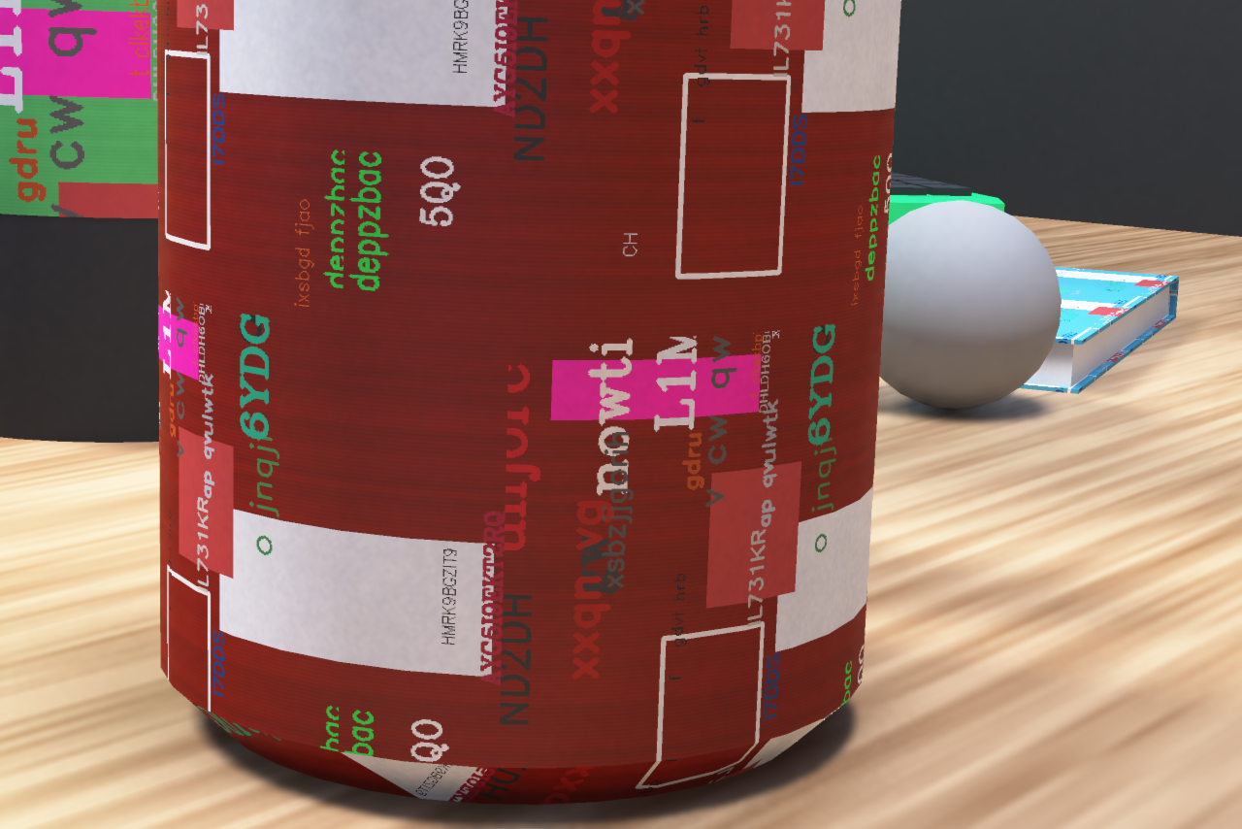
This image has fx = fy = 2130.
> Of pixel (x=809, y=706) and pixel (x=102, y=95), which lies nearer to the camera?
Pixel (x=809, y=706)
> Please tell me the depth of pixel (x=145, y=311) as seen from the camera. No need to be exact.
15 inches
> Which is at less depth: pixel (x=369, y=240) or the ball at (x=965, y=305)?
Pixel (x=369, y=240)
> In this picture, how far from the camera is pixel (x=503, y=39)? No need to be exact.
8 inches
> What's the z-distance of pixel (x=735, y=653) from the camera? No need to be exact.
8 inches
